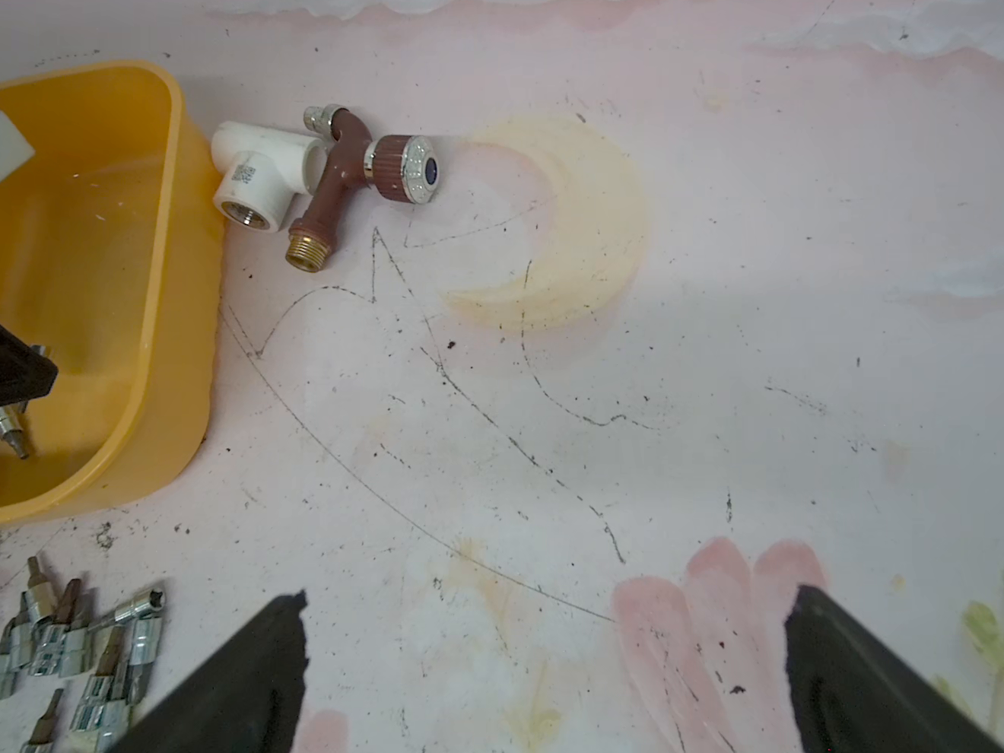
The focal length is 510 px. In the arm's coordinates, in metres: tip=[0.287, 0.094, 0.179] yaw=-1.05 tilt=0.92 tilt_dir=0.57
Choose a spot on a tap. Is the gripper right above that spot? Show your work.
Tap: pixel (338, 172)
Spot straight below the gripper: (563, 602)
Error right in the picture ~ -0.136 m
Error up in the picture ~ 0.222 m
Picture right, in the arm's axes = (cos(yaw), sin(yaw)) = (cos(-1.05), sin(-1.05)) = (0.498, -0.867)
Picture up, in the arm's axes = (-sin(yaw), cos(yaw)) = (0.867, 0.498)
Move = error right * picture right + error up * picture up = -0.136 * (0.498, -0.867) + 0.222 * (0.867, 0.498) = (0.125, 0.228) m
New position = tip + move = (0.287, 0.094) + (0.125, 0.228) = (0.412, 0.322) m
Distance to move = sqrt(0.125**2 + 0.228**2) = 0.260 m
Lined up (within 0.02 m)? 0.260 >= 0.02, so no
